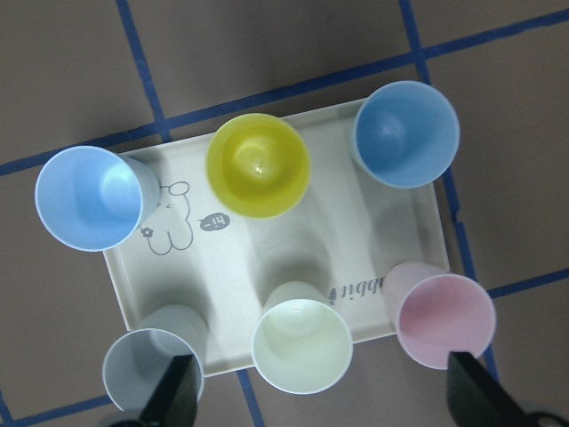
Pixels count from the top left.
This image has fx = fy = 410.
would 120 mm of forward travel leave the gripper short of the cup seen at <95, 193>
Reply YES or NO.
YES
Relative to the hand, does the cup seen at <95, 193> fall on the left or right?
left
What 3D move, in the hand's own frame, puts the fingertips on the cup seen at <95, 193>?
left 177 mm, up 54 mm, forward 198 mm
